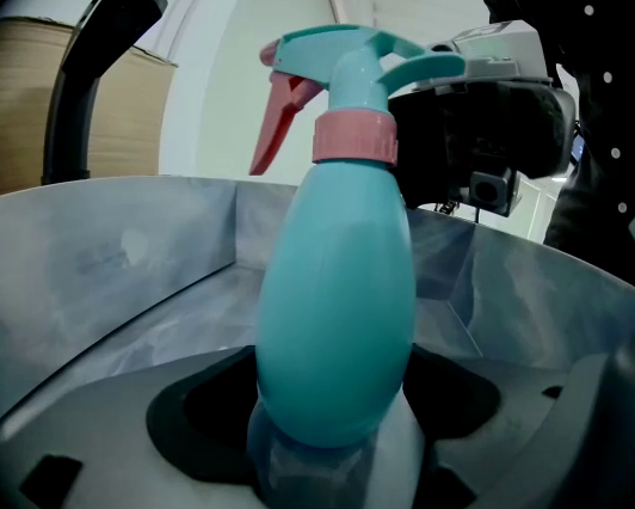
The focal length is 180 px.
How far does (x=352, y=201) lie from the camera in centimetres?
6.9

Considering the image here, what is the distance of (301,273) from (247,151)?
2.533 ft

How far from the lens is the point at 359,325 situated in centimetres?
6.7

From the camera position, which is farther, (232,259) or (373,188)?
(232,259)

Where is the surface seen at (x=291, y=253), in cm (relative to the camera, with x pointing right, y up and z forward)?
(-1.1, 0.0, 7.5)

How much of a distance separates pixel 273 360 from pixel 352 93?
134 mm

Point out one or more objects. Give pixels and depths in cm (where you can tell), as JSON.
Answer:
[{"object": "pink trigger", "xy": [273, 133]}, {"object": "pink collar", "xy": [355, 135], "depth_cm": 6.9}, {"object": "black faucet", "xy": [97, 66]}]

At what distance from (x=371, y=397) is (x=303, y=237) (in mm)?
85

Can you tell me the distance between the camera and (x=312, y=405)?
2.90 inches

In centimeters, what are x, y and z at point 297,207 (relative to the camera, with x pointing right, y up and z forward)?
(-0.9, 2.1, 8.0)

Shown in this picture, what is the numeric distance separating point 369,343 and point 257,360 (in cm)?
6.2

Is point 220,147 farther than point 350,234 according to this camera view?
Yes

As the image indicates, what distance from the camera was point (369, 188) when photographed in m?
0.07

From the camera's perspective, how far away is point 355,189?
0.228 ft

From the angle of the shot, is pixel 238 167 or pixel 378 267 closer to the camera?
pixel 378 267

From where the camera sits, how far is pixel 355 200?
6.9 cm

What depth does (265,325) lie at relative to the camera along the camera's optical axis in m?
0.08

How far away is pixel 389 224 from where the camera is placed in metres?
0.07
